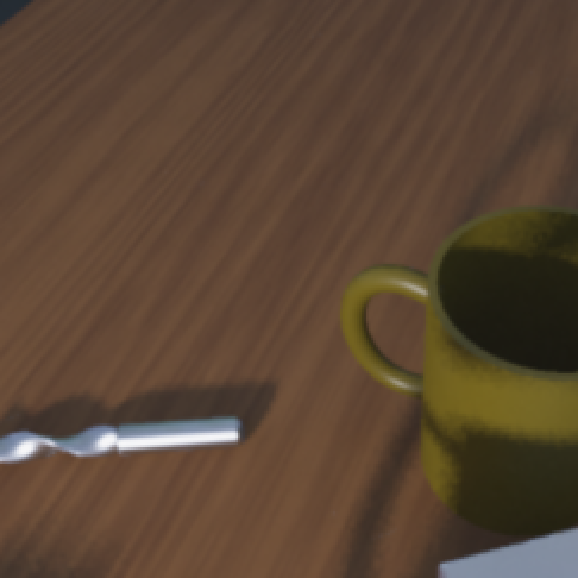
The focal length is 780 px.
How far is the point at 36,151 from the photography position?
1.619 feet

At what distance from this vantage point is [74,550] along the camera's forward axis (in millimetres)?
300

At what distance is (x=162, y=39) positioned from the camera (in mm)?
577

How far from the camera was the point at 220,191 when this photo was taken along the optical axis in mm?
452

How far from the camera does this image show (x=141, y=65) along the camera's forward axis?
1.818ft
